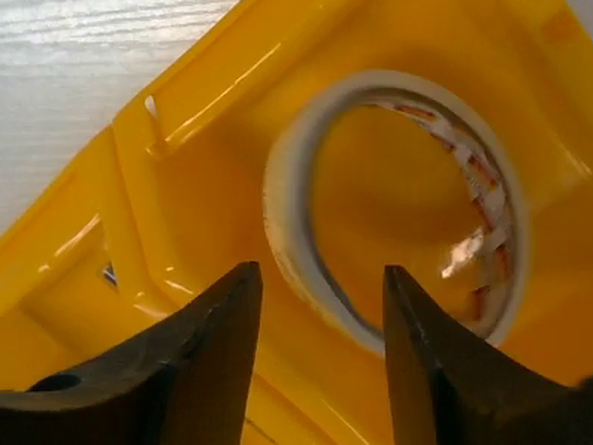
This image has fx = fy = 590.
how far the spot at (538, 378) from the spot at (145, 335)
Report lengths in centimetres. A rough figure will do.

About 6 centimeters apart.

Need depth of the spot at (368, 162) from the camera. Report lengths in centimetres. A rough figure will do.

It's roughly 21 centimeters from the lens.

Which lies at the greater depth: the spot at (575, 106) or the spot at (145, 335)?

The spot at (575, 106) is further.

Need depth of the spot at (218, 163) from the camera. Report lengths in centimetres. A rough figure will do.

20 centimeters.

